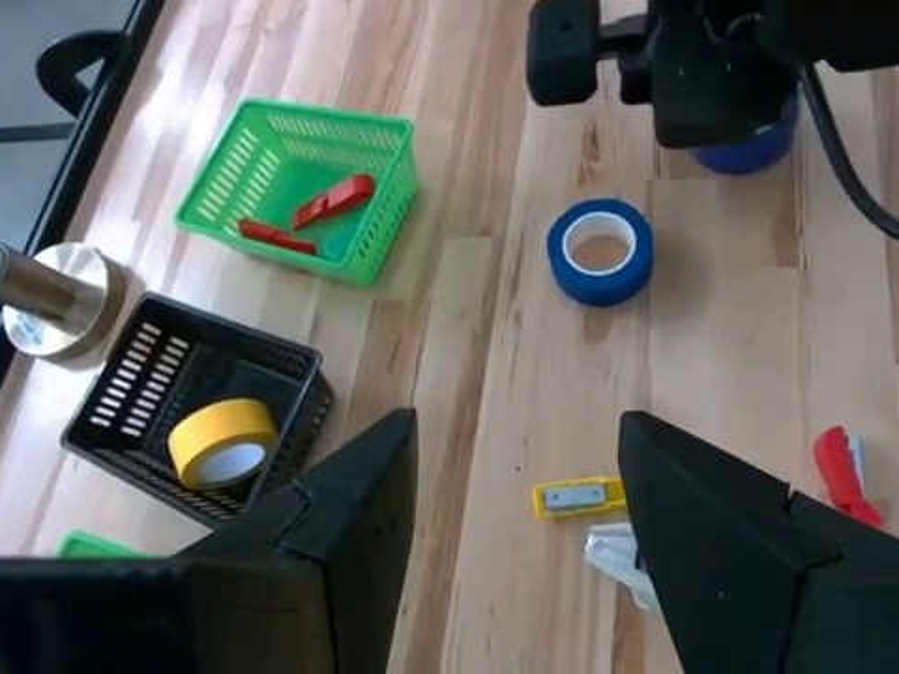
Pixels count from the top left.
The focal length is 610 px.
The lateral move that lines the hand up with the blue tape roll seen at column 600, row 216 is 7.2cm to the right.
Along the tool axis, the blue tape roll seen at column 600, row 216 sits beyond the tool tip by 27.9cm.
